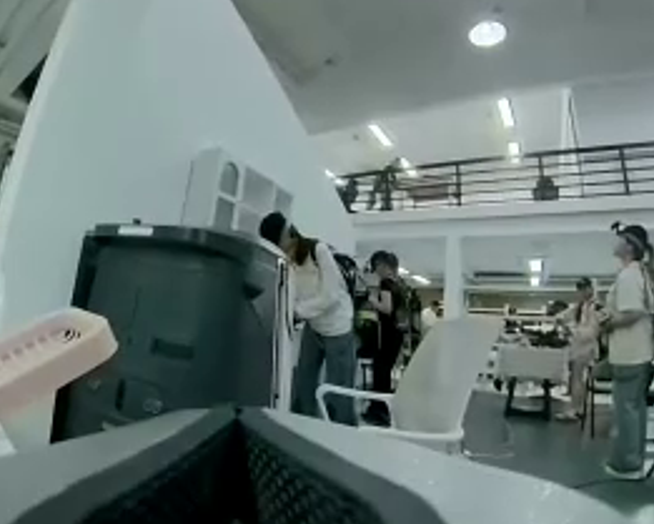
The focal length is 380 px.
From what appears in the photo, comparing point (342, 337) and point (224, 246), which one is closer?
point (224, 246)

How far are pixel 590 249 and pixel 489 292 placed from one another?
1.587 m

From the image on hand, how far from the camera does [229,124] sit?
266.1 cm

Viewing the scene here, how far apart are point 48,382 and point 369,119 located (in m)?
6.645

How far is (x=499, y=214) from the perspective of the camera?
17.159 ft

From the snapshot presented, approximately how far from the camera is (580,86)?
5208 mm

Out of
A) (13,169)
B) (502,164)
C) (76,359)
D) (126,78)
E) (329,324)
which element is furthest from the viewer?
(502,164)

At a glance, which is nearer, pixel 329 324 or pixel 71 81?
pixel 71 81

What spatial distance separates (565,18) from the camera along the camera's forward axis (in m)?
4.574

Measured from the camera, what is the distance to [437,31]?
5362 millimetres

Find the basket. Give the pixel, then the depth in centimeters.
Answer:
[28,349], 19.5 centimeters

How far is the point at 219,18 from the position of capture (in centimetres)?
255.8

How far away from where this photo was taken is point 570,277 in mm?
5546

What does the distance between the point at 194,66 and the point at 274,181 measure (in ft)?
3.477

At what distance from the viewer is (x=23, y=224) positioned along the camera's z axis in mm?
820

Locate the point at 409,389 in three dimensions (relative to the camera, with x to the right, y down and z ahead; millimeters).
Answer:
(289, 434, 1296)

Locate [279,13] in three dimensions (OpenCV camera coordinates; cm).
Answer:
(-58.8, -375.7, 504.1)

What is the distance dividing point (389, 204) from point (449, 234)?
1.133 meters
